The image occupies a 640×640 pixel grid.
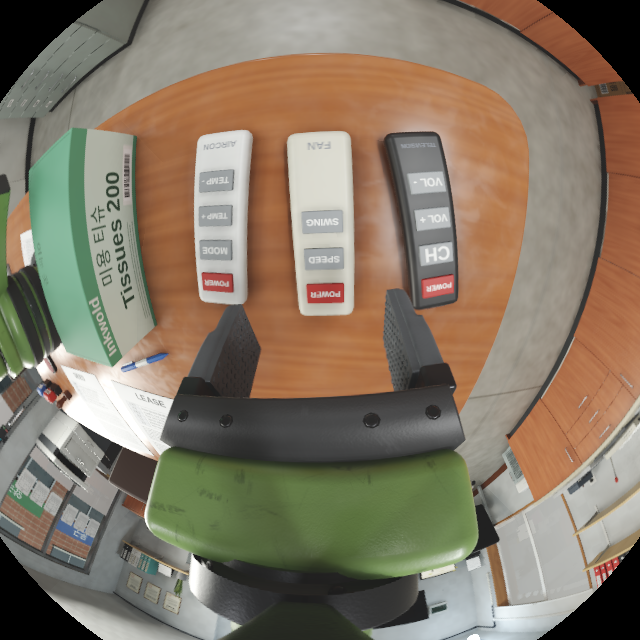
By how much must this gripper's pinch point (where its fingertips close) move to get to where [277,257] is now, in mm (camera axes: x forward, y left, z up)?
(71, 36, 58)

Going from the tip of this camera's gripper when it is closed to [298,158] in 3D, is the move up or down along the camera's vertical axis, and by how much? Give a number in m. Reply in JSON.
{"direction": "up", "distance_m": 0.123}

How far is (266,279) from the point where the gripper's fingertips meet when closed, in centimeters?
10.3

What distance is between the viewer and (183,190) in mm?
172

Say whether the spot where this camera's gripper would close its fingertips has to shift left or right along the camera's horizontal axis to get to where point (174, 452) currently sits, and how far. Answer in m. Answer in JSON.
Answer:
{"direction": "left", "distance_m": 0.043}

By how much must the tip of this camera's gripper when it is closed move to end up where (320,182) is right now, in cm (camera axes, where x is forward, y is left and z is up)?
(2.4, -0.2, 10.5)

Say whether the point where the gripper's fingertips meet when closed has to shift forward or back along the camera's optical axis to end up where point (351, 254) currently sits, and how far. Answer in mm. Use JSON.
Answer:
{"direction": "forward", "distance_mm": 51}

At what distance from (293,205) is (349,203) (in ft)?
0.142

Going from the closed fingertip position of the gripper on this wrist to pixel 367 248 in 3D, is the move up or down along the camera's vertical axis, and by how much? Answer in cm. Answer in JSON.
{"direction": "up", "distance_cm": 6.4}

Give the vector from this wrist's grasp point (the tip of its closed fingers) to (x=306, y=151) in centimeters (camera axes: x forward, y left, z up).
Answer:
(1.2, 0.8, 12.8)

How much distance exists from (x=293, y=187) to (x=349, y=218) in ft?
0.164

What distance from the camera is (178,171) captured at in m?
0.162

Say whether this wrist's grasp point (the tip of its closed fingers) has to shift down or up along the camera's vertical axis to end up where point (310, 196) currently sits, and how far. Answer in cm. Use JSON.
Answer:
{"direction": "up", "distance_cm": 9.6}

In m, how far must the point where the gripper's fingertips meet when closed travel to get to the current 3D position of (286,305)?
0.100

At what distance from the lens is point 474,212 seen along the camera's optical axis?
0.170 meters

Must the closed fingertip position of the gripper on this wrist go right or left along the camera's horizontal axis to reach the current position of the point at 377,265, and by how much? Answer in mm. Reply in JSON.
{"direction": "right", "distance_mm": 54}

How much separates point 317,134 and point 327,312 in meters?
0.151

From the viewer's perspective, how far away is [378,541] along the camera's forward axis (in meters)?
0.033

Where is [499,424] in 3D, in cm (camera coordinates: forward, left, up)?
(146.3, -156.5, -91.1)

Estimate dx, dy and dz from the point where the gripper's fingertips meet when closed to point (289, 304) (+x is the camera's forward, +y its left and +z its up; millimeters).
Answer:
(93, 27, 16)
